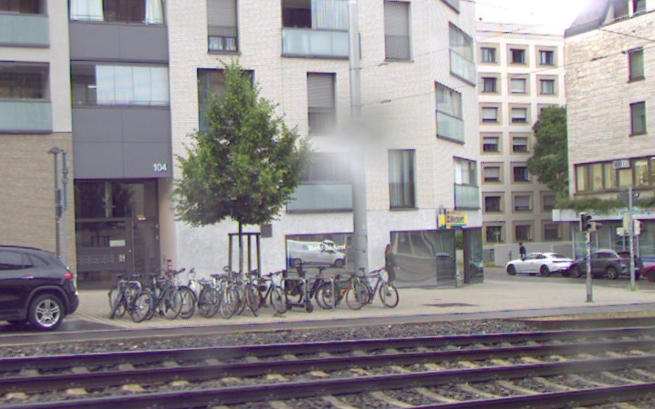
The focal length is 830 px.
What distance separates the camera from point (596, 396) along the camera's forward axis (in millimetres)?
9040

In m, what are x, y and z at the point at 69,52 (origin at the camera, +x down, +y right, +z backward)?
(-5.12, -9.04, -28.30)

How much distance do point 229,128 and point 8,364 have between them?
15.0 metres

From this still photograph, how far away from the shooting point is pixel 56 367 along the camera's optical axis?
10087 millimetres

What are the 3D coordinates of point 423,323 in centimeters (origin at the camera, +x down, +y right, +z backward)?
(210, 170, -1567)

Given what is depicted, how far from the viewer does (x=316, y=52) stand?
32667 millimetres

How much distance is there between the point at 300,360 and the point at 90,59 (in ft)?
71.1

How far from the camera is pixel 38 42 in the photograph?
90.1 feet

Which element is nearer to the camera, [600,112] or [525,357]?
[525,357]

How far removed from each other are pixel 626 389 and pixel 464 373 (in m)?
1.72

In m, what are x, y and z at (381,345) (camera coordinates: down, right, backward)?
(2.14, 0.80, -13.36)

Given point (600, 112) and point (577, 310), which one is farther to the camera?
point (600, 112)

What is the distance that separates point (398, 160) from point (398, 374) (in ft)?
82.9

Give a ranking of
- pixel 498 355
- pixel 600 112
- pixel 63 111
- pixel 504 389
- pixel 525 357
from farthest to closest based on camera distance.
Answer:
pixel 600 112
pixel 63 111
pixel 498 355
pixel 525 357
pixel 504 389

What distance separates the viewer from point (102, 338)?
38.6ft

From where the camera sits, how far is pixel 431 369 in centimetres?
986

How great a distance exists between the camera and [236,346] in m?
11.8

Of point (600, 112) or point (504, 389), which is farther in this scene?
point (600, 112)

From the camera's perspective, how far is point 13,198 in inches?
1058

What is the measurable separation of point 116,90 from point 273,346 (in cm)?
1888

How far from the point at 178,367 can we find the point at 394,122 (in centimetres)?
2549

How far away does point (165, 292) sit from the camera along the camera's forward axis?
19087mm

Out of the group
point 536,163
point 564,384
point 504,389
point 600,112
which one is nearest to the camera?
point 564,384
